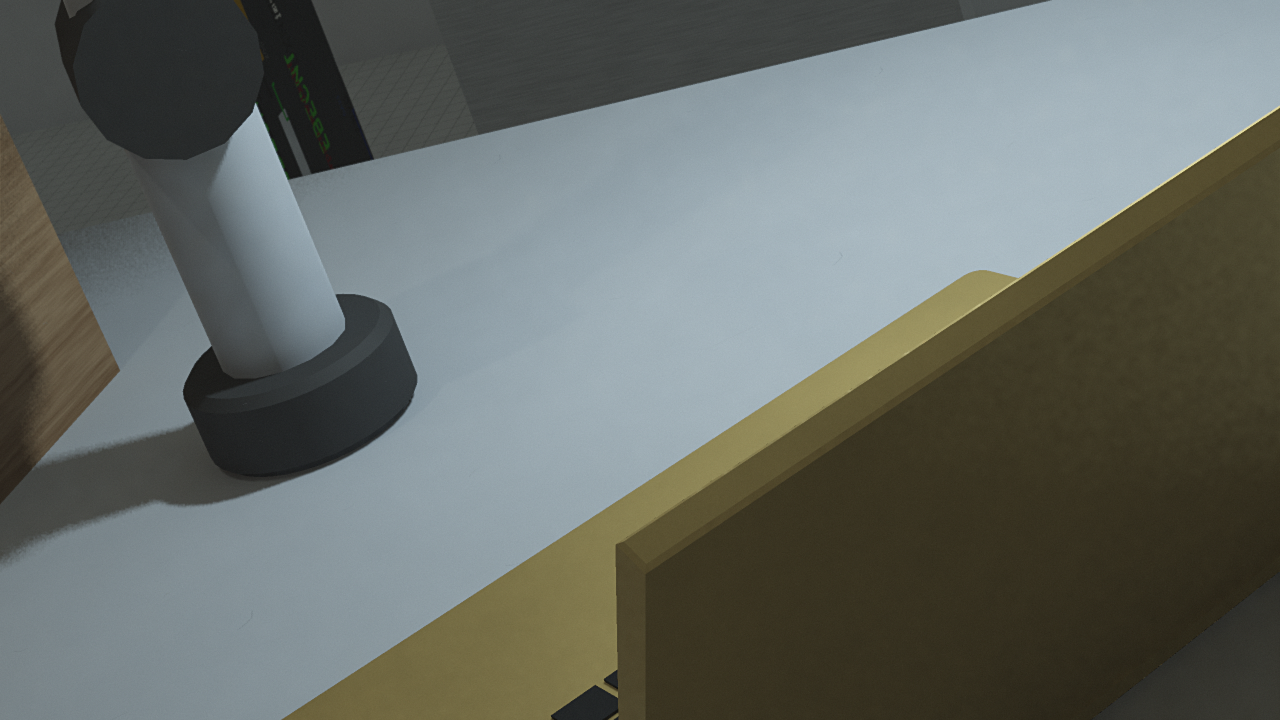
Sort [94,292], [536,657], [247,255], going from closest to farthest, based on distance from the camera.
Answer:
[536,657] → [247,255] → [94,292]

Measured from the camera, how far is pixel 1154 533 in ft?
1.78

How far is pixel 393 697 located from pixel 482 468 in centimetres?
15.3

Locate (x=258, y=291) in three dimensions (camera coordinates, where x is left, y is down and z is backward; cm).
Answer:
(14.0, -2.5, -85.5)

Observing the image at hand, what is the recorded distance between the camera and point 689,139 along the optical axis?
3.441 feet

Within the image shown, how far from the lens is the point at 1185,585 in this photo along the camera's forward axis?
0.58 m

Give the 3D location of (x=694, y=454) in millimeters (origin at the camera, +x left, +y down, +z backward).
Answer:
(-18, 31, -761)

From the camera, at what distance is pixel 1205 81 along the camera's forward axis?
926 millimetres

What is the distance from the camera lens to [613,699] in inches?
25.52

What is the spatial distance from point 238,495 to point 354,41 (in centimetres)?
321.2

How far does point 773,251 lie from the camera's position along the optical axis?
0.91m

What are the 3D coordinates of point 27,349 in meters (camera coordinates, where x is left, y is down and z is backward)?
(0.253, -0.004, -0.960)

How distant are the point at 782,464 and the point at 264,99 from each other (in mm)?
2470

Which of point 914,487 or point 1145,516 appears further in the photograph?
point 1145,516

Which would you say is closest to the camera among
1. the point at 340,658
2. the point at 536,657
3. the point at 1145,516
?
the point at 1145,516

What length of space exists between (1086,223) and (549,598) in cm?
26.6

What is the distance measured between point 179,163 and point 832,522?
464 millimetres

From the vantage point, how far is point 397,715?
26.68 inches

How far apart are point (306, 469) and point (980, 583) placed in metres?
0.43

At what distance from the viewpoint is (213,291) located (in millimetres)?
856

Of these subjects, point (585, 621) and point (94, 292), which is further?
point (94, 292)

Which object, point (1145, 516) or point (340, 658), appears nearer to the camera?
point (1145, 516)

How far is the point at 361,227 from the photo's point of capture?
108.1 cm
